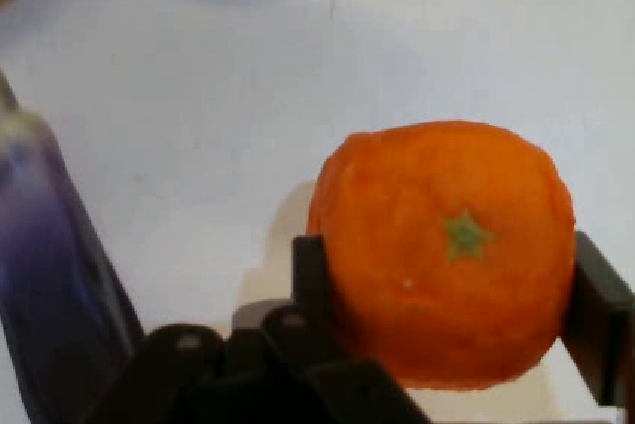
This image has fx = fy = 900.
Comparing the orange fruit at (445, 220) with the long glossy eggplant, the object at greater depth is the long glossy eggplant.
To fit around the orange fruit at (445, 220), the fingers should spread 4.2cm.
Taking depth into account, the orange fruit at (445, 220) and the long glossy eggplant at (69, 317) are 10.4cm apart.
